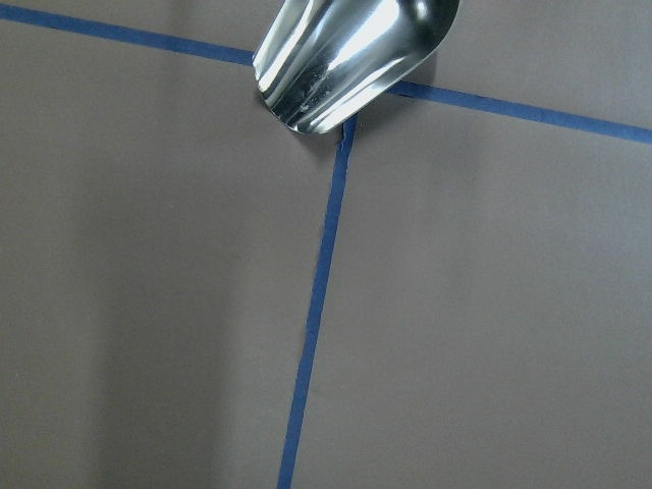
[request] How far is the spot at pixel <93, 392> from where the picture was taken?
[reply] approx. 34.1 centimetres
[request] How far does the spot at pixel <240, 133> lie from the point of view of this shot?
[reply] approx. 33.2 centimetres
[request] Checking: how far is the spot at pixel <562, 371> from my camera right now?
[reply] approx. 35.7 centimetres
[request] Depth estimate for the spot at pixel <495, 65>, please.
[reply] approx. 33.8 centimetres
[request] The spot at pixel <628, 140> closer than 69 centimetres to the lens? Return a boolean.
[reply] true
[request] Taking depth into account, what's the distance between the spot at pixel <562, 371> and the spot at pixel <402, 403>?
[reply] approx. 12.4 centimetres
